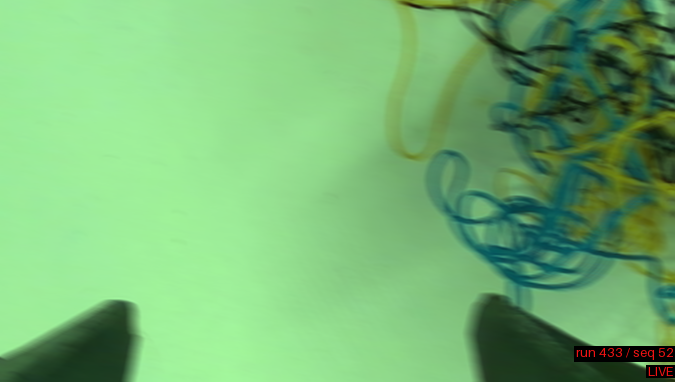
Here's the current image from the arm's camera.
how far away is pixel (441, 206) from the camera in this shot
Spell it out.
ten inches
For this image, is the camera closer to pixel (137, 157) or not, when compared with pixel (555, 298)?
no
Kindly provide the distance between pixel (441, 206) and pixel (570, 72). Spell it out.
three inches
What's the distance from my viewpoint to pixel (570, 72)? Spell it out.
seven inches
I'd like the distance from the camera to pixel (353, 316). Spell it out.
eleven inches
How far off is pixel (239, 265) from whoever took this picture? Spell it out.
twelve inches
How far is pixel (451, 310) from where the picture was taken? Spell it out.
eleven inches
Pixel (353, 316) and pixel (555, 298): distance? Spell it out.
four inches
